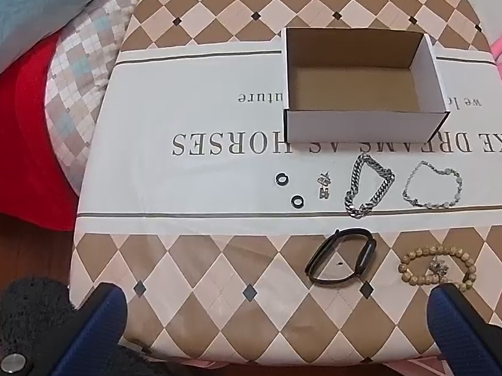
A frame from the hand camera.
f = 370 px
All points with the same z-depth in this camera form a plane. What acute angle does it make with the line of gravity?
69°.

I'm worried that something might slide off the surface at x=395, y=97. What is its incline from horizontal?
1°.

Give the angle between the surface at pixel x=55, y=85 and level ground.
31°.

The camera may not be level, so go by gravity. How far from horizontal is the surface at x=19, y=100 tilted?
32°.

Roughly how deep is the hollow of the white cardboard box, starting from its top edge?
68mm.

